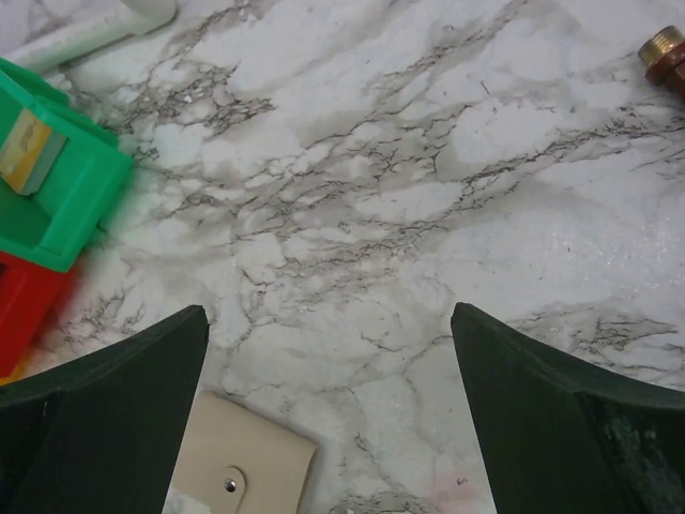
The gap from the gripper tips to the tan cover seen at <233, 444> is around 23.2 cm.
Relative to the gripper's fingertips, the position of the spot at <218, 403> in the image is lower.
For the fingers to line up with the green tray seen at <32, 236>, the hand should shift 26.9 cm to the left.
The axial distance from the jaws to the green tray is 17.3 cm.
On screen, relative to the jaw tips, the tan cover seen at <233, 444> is lower.
